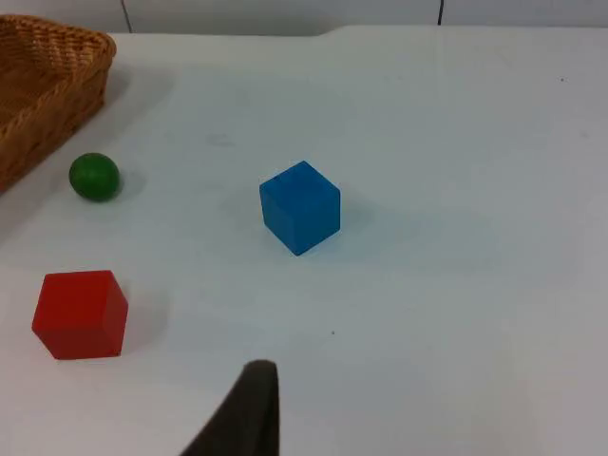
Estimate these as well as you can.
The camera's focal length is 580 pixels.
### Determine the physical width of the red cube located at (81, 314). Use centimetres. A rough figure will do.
~7 centimetres

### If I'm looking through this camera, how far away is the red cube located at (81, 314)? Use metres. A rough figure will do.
~0.41 metres

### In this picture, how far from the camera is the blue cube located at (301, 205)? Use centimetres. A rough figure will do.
~47 centimetres

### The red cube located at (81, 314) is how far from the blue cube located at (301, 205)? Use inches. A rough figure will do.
~7 inches

